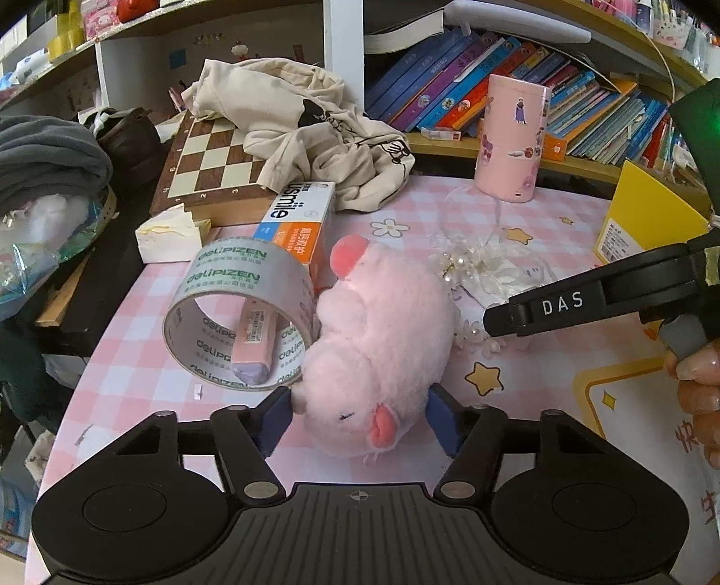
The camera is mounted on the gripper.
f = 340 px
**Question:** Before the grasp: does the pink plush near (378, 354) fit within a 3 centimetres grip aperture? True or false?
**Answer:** false

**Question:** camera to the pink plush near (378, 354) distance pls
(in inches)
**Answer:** 5.6

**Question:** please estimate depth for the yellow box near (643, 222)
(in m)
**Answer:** 0.232

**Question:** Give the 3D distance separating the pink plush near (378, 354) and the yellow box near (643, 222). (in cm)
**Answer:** 30.2

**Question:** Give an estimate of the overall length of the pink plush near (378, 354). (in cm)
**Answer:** 9.6

